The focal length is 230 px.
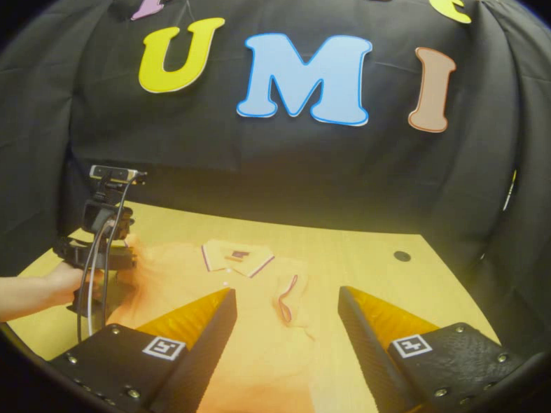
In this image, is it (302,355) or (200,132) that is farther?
(200,132)

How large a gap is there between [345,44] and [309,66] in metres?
0.133

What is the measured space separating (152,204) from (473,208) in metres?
1.115

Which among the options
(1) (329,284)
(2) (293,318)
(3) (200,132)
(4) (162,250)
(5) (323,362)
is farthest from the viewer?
(3) (200,132)

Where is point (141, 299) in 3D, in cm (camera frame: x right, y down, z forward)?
(-26.6, 21.1, 34.6)

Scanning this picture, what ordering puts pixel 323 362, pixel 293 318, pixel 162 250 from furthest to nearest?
pixel 162 250, pixel 293 318, pixel 323 362

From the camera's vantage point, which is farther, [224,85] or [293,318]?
[224,85]

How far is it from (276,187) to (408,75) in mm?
542

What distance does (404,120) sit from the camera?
1.642 feet

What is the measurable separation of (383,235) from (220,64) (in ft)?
2.554

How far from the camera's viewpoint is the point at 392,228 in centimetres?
67.2

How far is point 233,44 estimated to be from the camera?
1.544 ft

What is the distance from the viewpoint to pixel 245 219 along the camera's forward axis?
0.709 m

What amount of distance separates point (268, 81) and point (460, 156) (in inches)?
25.21

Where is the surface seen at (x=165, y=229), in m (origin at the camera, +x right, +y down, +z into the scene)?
(-0.323, 0.080, 0.597)

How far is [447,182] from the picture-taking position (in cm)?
55.9

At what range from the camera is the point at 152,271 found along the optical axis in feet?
1.414

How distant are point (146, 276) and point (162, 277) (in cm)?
4.0

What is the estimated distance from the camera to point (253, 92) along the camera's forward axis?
52.9 cm

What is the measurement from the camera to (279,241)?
609 millimetres

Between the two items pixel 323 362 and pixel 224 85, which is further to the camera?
pixel 224 85

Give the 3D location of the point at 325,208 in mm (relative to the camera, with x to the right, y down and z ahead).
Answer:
(150, 9, 663)

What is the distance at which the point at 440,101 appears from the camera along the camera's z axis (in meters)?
0.444
